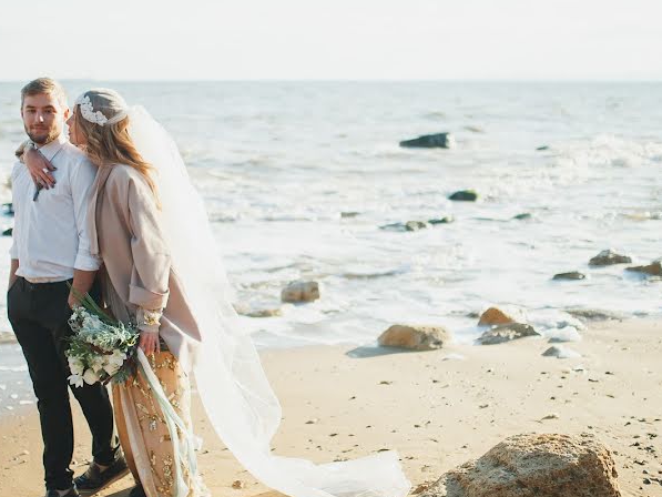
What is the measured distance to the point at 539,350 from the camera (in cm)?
715

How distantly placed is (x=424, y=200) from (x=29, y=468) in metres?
13.9

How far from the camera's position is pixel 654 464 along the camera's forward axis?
461 centimetres

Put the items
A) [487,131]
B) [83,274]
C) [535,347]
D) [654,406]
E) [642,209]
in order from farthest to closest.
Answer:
1. [487,131]
2. [642,209]
3. [535,347]
4. [654,406]
5. [83,274]

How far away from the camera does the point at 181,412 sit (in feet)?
14.0

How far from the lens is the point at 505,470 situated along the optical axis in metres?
3.72

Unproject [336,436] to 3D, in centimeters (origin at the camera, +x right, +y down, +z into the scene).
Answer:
(3, 122, 537)

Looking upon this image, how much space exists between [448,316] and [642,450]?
385cm

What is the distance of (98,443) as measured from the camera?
15.1 feet

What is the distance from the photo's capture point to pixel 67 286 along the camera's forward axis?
4092mm

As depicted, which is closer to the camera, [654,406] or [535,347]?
[654,406]

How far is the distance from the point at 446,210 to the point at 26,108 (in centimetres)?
1296

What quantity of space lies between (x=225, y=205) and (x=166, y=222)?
1287cm

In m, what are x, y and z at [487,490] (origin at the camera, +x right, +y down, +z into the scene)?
(0.69, 1.07, 3.66)

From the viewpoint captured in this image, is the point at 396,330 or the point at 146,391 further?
the point at 396,330

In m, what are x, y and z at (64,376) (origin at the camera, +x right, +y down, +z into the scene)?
(-1.40, 0.67, 4.26)

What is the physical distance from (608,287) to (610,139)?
24.3 metres

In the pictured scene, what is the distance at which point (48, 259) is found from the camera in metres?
4.02

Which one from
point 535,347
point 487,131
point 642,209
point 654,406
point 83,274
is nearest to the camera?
point 83,274

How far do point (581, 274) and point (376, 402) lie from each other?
5058 millimetres

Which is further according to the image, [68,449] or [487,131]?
[487,131]

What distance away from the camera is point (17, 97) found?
64.7 m

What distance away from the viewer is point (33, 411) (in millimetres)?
5868
